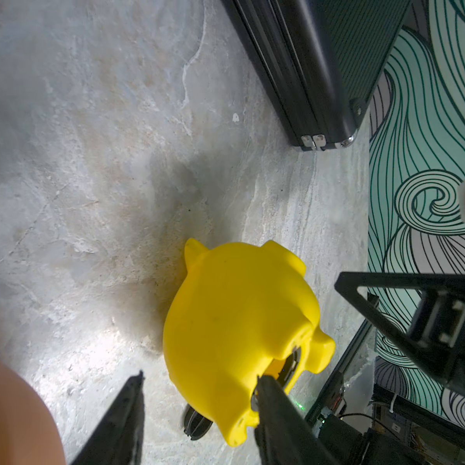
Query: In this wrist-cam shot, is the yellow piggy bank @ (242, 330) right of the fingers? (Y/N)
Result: Y
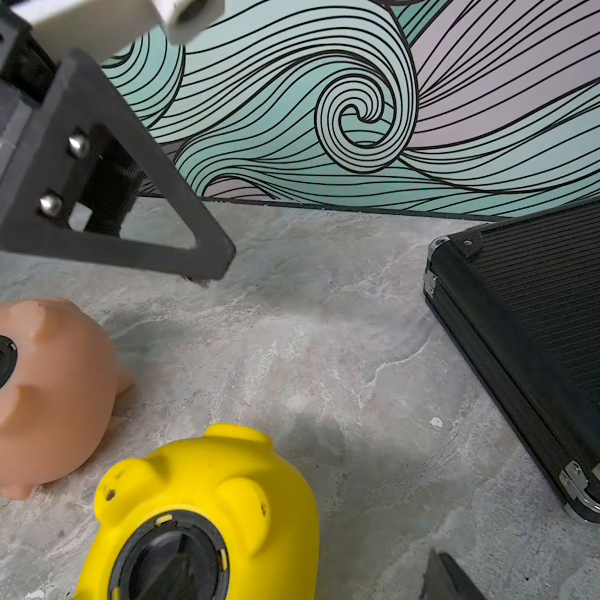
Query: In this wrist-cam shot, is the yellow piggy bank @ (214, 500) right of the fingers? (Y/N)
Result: N
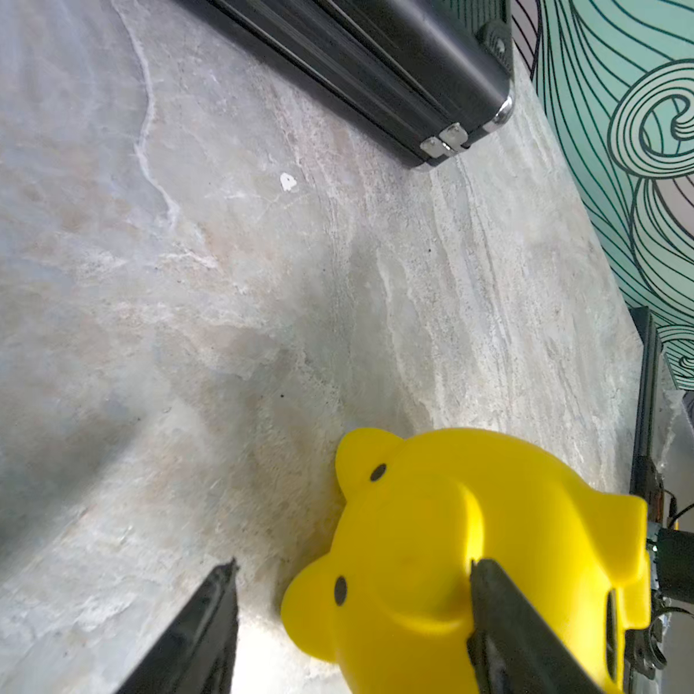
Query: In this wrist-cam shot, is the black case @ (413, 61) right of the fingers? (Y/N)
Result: Y
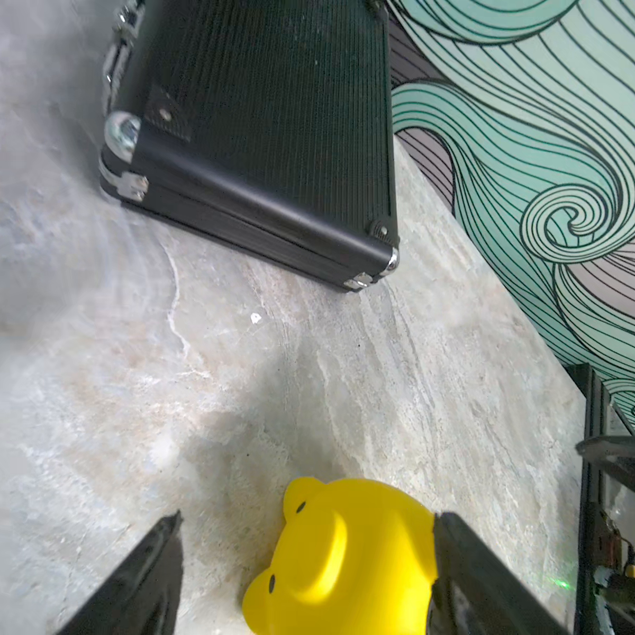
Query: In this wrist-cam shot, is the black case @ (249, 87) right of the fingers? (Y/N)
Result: N
